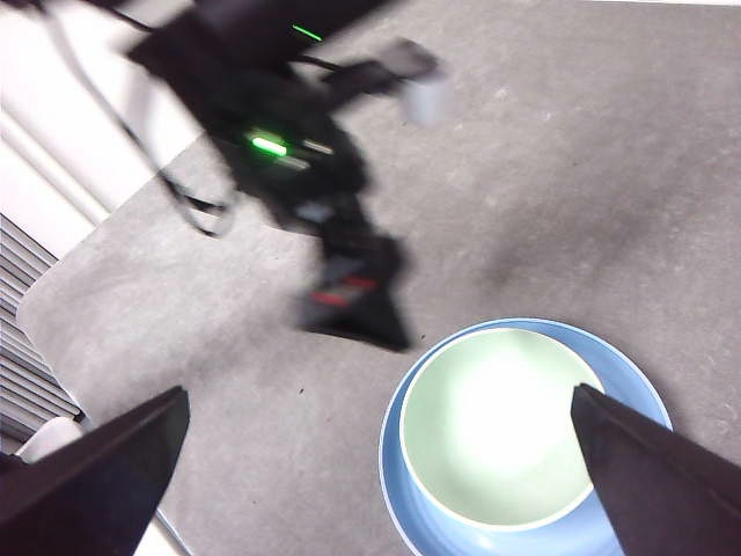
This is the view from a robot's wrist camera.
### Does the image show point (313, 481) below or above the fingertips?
below

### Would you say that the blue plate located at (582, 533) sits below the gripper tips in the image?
yes

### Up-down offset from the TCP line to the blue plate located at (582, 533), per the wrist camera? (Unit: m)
down 0.20 m

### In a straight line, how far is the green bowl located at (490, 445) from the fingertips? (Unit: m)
0.28 m

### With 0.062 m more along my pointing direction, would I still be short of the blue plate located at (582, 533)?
yes

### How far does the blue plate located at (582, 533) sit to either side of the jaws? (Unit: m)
right 0.13 m

